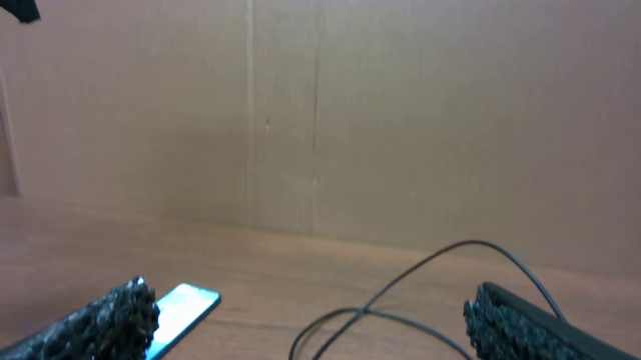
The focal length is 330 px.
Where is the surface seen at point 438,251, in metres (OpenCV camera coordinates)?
(0.226, 0.137, 0.608)

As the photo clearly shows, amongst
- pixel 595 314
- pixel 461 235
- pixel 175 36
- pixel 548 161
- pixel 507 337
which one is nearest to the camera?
pixel 507 337

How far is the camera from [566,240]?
1.868ft

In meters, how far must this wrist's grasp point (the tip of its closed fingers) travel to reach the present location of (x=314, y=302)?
0.40

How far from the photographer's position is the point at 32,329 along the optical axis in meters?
0.40

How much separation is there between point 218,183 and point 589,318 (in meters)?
0.68

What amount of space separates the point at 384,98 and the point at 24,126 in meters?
0.90

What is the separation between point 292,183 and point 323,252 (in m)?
0.15

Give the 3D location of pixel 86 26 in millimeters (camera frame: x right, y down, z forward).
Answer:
(-510, -337, 711)

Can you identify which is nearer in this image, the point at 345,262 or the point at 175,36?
the point at 345,262

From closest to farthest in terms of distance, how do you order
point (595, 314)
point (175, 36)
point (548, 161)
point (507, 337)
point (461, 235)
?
point (507, 337)
point (595, 314)
point (548, 161)
point (461, 235)
point (175, 36)

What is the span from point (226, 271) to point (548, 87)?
61.1 cm

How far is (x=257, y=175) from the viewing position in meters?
0.69

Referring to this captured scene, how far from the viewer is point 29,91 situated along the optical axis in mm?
789

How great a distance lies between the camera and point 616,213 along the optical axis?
21.33 inches

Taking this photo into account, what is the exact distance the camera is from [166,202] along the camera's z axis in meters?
0.76

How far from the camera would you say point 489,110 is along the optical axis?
1.822ft

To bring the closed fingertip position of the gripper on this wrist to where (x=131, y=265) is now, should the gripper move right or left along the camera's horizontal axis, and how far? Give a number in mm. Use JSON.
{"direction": "left", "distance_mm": 319}

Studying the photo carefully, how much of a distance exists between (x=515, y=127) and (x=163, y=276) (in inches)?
25.12

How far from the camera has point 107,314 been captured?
0.07 meters

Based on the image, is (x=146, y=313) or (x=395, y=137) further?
(x=395, y=137)

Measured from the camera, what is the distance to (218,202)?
725 mm

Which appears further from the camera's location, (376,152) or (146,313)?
(376,152)

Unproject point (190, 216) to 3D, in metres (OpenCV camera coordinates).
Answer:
(-0.294, 0.088, 0.752)

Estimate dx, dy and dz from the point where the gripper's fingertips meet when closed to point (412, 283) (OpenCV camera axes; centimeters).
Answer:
(15.2, 13.4, 42.7)

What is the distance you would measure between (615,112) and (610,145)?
53 millimetres

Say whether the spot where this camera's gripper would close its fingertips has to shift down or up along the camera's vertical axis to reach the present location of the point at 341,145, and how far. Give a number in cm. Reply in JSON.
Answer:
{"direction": "up", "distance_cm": 9.9}
